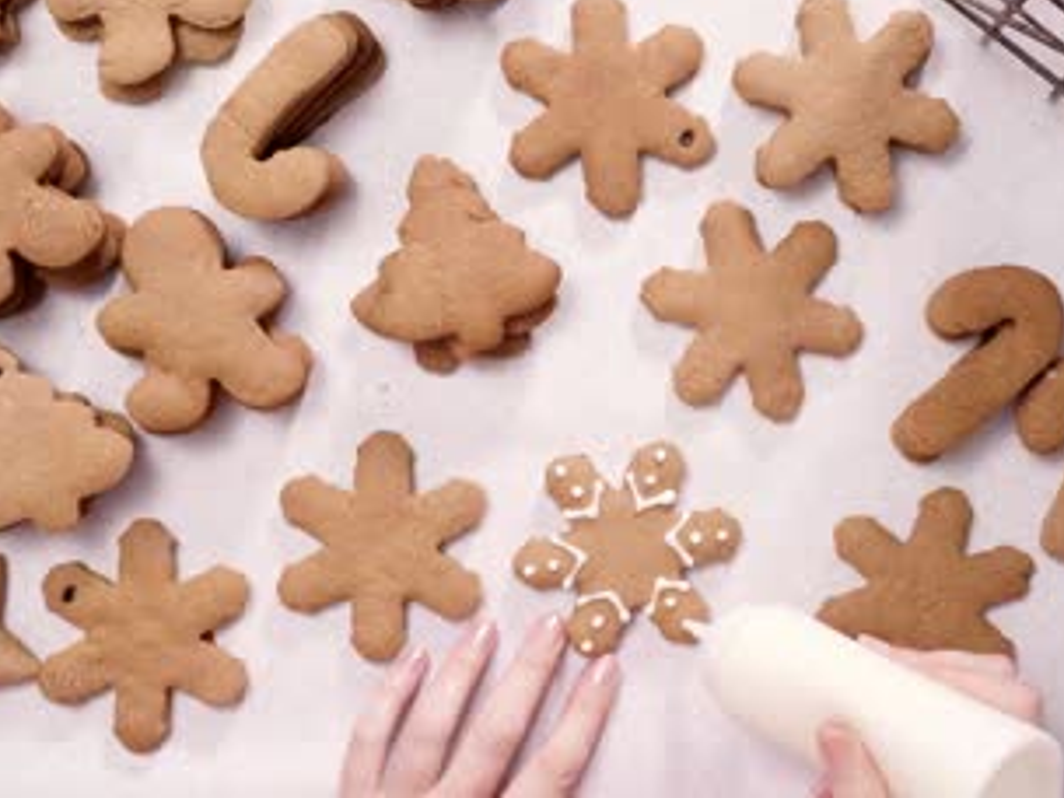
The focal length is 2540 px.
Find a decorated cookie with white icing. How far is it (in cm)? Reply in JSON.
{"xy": [628, 547], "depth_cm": 94.3}
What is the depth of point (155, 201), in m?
0.980
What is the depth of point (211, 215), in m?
0.978
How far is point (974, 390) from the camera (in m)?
0.929
